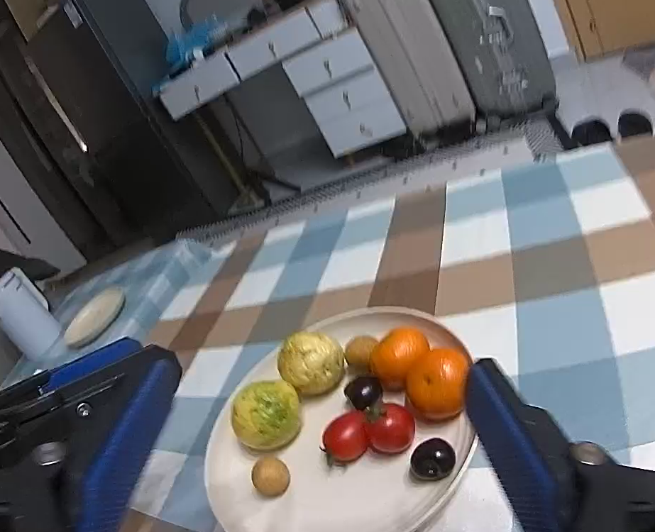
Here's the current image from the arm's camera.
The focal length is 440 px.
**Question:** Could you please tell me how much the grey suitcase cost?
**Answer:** I can't tell from the photo.

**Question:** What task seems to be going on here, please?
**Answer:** The gripper seems to be picking up or placing items on a plate.

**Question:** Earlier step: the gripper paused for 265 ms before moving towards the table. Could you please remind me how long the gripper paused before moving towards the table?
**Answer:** 265 ms

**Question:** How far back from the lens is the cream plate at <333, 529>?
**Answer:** 0.227m

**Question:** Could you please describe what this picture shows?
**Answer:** A gripper with blue-lined fingers is over a plate of small fruits and vegetables on a checked tablecloth, with a desk and suitcases in the background.

